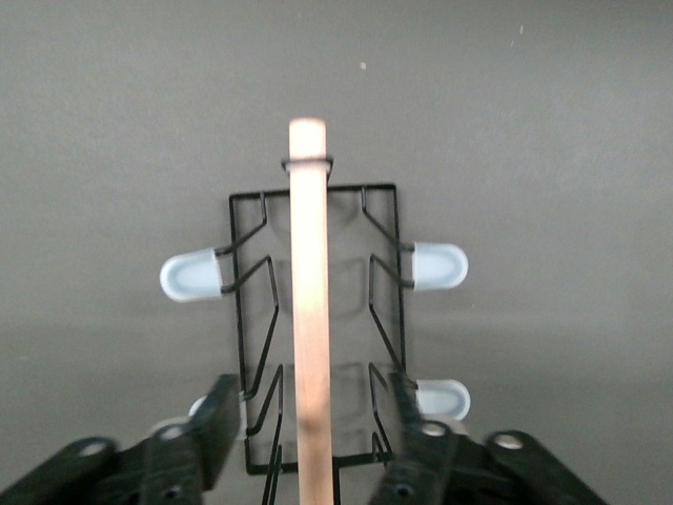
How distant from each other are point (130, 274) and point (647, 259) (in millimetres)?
423

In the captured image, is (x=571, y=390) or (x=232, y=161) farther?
(x=571, y=390)

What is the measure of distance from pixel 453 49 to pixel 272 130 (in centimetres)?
15.7

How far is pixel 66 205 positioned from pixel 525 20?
0.391m

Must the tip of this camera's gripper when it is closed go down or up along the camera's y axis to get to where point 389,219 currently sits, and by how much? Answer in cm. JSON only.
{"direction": "up", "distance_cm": 9.2}

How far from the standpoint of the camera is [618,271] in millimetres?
338

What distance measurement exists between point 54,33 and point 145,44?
0.222ft

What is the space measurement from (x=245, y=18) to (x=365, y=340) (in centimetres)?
26.9

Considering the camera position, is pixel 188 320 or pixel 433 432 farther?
pixel 188 320

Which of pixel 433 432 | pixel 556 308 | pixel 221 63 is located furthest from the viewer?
pixel 556 308

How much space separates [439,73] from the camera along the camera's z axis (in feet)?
1.057

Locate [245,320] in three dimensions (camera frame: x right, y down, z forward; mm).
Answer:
(-75, 51, 326)

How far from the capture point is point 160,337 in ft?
1.064

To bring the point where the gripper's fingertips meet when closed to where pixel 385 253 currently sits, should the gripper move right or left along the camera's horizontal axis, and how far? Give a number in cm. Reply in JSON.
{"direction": "right", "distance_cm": 4.7}

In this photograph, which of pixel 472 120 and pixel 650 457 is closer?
pixel 472 120

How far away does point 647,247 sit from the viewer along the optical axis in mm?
338

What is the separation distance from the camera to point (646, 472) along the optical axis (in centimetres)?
34.8

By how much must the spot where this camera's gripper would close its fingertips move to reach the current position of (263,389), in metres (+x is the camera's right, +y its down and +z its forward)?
(-0.052, 0.045, 0.165)

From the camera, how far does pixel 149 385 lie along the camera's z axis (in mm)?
326

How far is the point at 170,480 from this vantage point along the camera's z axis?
0.288 ft

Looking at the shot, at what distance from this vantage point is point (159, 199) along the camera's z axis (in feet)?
1.043

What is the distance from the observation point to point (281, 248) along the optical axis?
324mm

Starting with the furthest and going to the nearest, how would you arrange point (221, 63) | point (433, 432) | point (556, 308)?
point (556, 308) > point (221, 63) > point (433, 432)

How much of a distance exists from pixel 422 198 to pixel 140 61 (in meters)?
0.243

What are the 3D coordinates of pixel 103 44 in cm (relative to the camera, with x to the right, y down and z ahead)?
(-18.1, -16.2, 30.9)

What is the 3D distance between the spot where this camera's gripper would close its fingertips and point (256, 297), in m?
0.174

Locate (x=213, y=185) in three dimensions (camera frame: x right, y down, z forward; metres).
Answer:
(-0.099, -0.056, 0.319)
